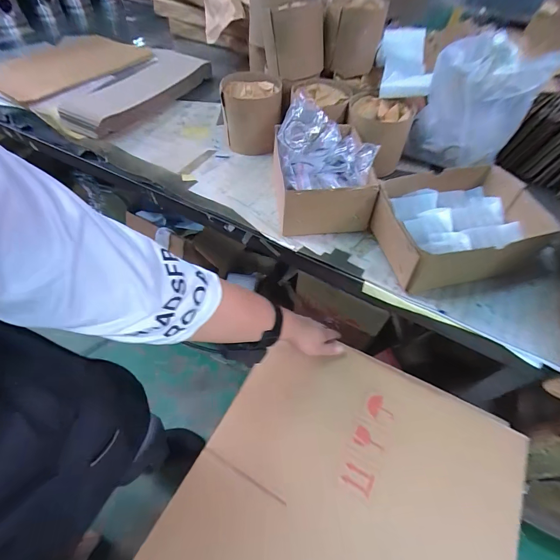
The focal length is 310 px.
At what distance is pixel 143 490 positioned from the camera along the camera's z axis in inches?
35.77

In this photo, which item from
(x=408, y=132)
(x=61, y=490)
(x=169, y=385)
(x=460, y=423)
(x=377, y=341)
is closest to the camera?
(x=61, y=490)

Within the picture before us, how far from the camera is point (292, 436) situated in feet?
1.65

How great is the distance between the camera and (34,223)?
0.17m

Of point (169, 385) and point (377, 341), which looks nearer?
point (377, 341)

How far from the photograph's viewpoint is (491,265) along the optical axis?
1.440 feet

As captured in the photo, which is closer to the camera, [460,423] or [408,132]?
[460,423]

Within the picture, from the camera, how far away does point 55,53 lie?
1076 mm

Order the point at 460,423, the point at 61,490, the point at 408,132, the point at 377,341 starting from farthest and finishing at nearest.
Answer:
1. the point at 377,341
2. the point at 408,132
3. the point at 460,423
4. the point at 61,490

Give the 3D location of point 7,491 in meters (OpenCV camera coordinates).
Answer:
(-0.339, 0.263, 0.390)

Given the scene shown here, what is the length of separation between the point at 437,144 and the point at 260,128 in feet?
1.13

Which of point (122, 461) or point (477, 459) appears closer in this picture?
point (477, 459)

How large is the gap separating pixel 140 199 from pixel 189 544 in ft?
2.19

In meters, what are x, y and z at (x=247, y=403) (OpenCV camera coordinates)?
(-0.054, 0.209, 0.529)

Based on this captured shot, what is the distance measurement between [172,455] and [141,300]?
877 mm

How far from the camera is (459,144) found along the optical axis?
580 mm

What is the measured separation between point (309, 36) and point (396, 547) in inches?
35.78

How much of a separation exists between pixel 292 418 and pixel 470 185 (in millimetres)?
486

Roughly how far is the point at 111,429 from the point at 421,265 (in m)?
0.55

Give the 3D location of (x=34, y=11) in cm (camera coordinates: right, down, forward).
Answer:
(-85.9, -93.9, 109.6)

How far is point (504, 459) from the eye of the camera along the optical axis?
18.43 inches

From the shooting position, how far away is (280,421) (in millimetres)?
517

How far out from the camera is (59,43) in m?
1.06
